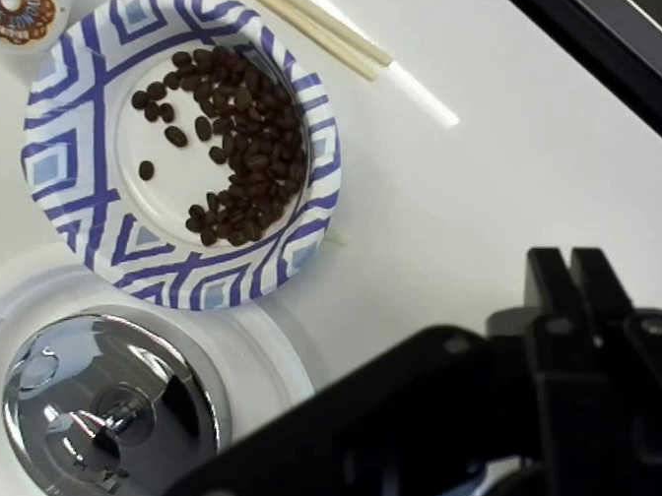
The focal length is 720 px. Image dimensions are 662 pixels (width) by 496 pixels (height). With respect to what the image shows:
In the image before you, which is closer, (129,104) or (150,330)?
(129,104)

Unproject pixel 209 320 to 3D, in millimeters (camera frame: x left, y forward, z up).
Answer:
(64, 402, -39)

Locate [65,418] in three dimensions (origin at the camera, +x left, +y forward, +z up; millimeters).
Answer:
(144, 428, -94)

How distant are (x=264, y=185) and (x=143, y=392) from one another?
0.453ft

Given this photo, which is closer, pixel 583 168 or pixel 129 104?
pixel 583 168

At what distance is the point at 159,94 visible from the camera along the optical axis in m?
0.377

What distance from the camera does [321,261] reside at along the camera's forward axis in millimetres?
384

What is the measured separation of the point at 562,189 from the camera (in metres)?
0.338

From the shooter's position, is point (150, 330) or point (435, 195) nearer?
point (435, 195)

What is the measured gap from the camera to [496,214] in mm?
351

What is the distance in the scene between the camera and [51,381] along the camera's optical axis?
1.397ft

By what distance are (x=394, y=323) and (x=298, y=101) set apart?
0.126m

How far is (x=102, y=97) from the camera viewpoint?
373mm

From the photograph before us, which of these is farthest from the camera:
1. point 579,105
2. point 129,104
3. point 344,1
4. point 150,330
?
point 150,330

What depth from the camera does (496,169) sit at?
34.6 cm

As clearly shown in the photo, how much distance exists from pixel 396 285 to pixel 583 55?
0.151 m

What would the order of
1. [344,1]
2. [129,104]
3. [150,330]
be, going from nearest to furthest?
[344,1] → [129,104] → [150,330]

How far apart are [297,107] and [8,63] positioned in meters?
0.165

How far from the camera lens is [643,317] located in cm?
12.4

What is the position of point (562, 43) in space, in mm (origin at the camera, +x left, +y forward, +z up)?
(-116, 349, 103)

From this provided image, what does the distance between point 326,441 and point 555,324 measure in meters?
0.049

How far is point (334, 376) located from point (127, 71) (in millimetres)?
189

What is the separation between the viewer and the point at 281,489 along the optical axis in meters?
0.090
